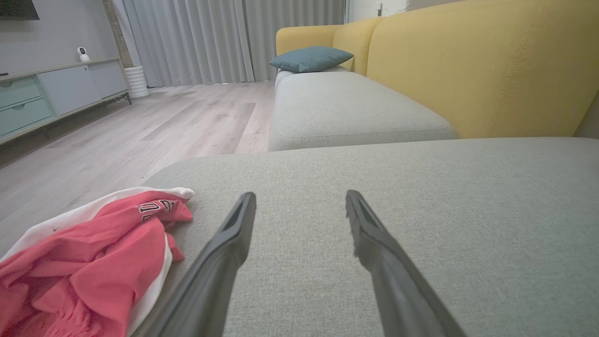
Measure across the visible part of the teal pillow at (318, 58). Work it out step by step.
Real size ≈ 64.8 cm
Edges: (269, 62), (353, 56)
Apparent size = √((353 - 269)² + (62 - 56)²) = 84 px
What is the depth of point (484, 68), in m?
0.596
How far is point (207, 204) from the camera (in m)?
0.326
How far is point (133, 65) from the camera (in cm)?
282.1
